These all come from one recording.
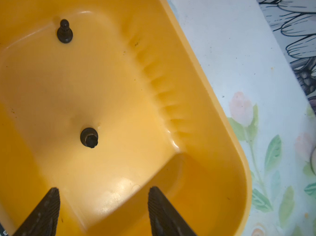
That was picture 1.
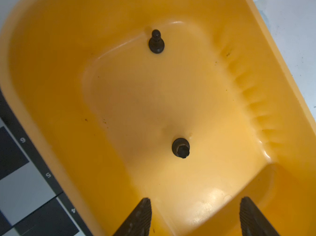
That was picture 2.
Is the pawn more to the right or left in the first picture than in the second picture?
Left.
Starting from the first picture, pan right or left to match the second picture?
Left.
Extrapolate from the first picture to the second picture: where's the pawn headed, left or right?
Right.
